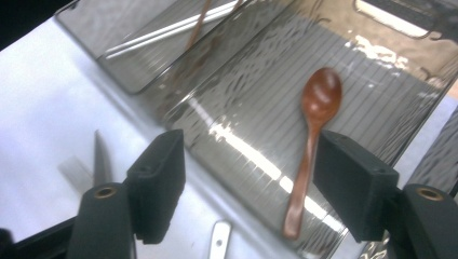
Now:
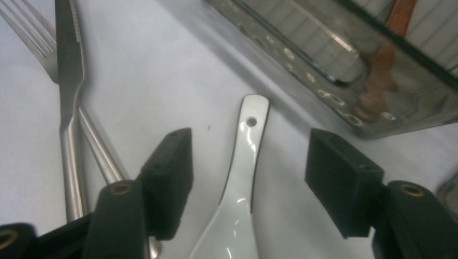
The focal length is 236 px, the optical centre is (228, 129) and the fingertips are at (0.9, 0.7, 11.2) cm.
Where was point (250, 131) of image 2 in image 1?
[217, 249]
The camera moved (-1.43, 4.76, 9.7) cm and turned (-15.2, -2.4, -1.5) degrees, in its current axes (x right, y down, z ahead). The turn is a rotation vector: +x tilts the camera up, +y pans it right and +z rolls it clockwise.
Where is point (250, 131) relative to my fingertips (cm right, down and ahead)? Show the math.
Match in image 1: (217, 249)
Lens distortion: small
With the camera's turn undone = (217, 249) rotated by (15.2, 2.4, 1.5) degrees = (225, 178)
Disparity in y = 178 - 131 = 47 px
Pixels from centre = 178 - 129 = 49 px
Depth = (focal length × move down - pixels from centre × move ahead) / disparity = (236 × 4.76 - 49 × 9.7) / 47 = (1123.36 - 475.3) / 47 = 648.06 / 47 = 13.8 cm
Right of the camera = (x - centre x) × depth / focal length = (250 - 228) × 13.8 / 236 = 1.3 cm
Down from the camera = (y - centre y) × depth / focal length = (131 - 129) × 13.8 / 236 = 0.1 cm
From the fingertips = (right, down, depth) - fingertips = (1.3, 0.1, 13.8) - (0.9, 0.7, 11.2) = (0.4, -0.6, 2.6) cm
Between the fingers? no
